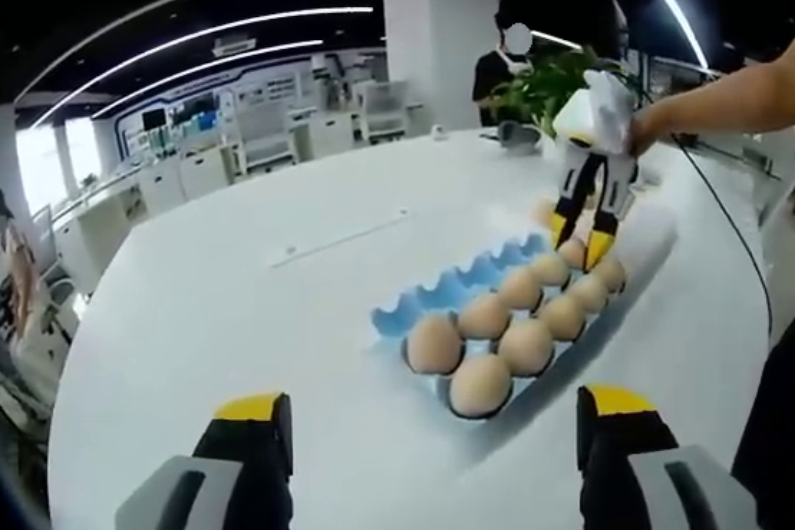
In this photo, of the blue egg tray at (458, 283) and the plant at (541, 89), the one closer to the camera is the blue egg tray.
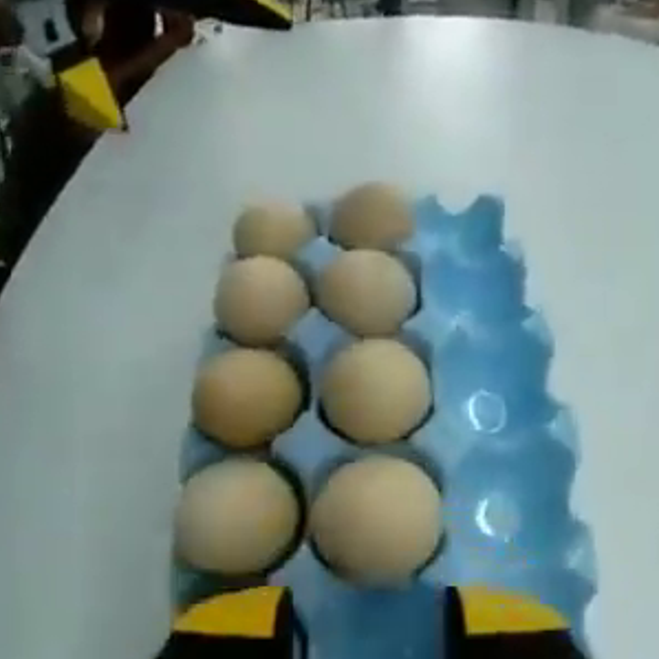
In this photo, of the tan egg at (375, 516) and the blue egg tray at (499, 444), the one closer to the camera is the tan egg.
